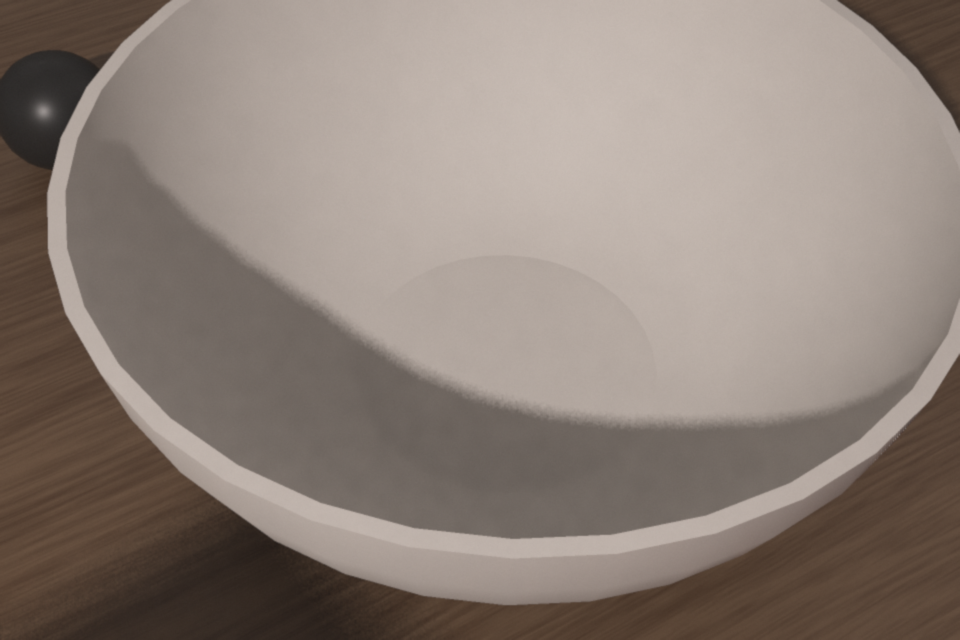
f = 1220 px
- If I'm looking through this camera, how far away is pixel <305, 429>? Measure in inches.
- 9.8 inches
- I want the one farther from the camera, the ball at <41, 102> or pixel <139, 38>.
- the ball at <41, 102>
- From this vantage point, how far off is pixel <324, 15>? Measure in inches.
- 10.7 inches
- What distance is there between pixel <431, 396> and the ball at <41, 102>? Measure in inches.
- 4.6 inches
